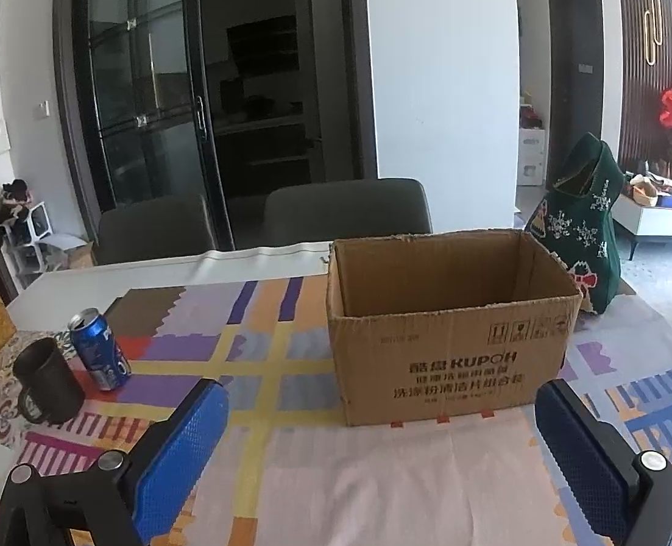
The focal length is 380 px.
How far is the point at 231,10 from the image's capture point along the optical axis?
113.32 inches

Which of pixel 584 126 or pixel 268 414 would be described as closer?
pixel 268 414

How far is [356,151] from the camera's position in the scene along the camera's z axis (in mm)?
1489

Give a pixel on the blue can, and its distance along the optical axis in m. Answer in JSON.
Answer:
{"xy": [100, 350], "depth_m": 0.423}

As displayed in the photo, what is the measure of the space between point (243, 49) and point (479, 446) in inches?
151.51

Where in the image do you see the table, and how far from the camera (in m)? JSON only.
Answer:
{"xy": [81, 282], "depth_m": 0.802}

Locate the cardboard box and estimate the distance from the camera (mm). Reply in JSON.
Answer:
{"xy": [450, 331], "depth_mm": 300}

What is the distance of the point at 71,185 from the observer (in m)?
1.590

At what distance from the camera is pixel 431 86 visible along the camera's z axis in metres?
1.286

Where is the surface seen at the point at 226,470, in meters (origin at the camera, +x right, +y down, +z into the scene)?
(-0.119, 0.202, 0.339)

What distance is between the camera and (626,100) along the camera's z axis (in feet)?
5.712

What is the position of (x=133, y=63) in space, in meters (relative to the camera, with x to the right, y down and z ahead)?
(-1.002, -0.989, 1.400)

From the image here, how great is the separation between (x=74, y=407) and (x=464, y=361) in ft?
1.689

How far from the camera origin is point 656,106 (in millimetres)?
1676

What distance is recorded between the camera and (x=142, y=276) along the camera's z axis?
0.781 m

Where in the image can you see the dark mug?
(48, 389)

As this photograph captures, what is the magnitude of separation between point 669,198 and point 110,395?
109.24 inches

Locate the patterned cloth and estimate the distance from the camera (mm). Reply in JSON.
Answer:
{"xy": [386, 501], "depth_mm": 293}

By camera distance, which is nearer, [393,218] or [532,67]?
[393,218]

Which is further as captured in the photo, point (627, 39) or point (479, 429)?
point (627, 39)

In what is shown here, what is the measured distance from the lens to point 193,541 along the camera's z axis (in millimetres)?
265

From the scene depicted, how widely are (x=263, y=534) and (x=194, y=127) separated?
1.667m
